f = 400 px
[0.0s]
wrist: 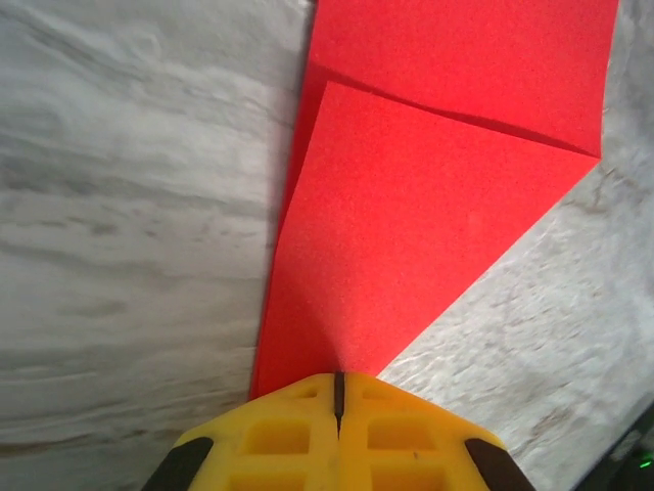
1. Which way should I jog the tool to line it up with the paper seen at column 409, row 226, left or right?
right
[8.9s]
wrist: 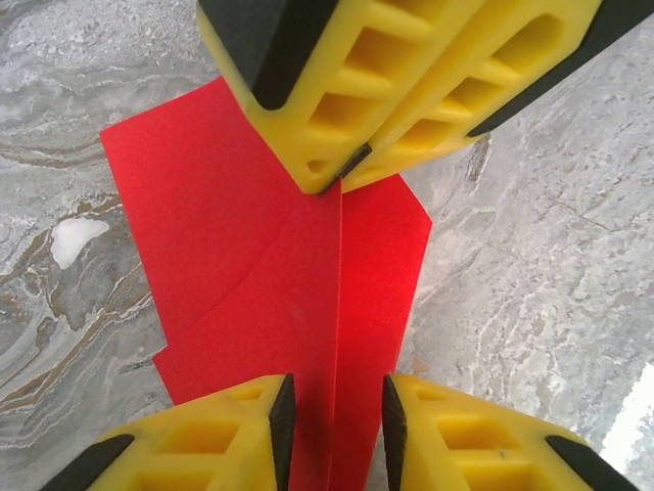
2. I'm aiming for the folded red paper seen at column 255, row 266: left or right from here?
left
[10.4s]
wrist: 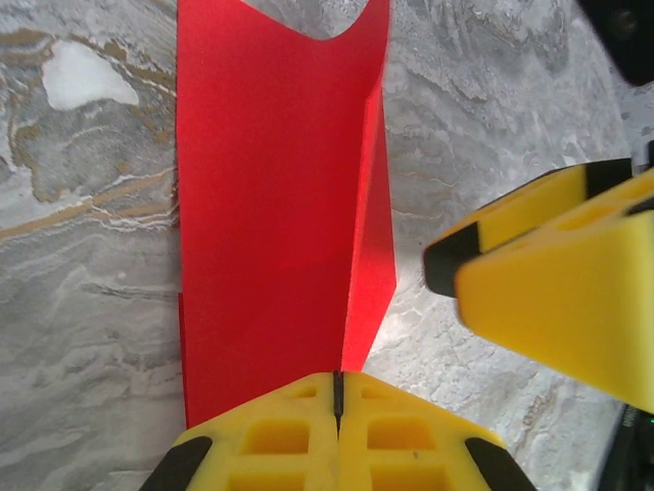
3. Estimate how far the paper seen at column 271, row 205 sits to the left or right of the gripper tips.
2.2 cm to the left
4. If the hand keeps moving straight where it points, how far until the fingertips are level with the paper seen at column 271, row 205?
5.8 cm
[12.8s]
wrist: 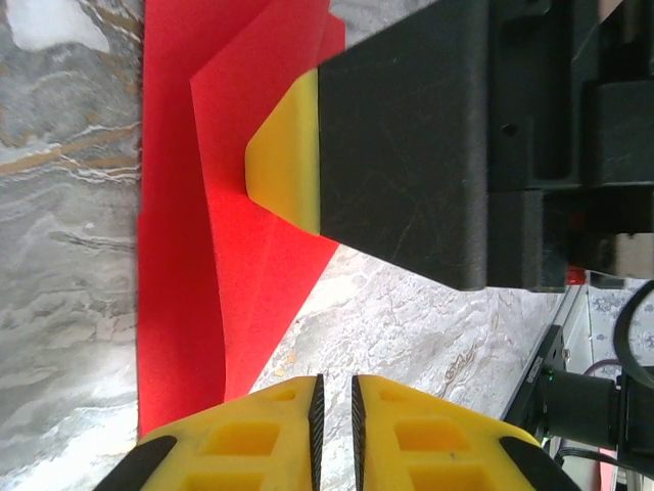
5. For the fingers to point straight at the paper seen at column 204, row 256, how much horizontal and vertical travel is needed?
4.3 cm to the left, then 1.3 cm up
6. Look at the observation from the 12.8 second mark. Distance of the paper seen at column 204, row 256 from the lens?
12.8 cm
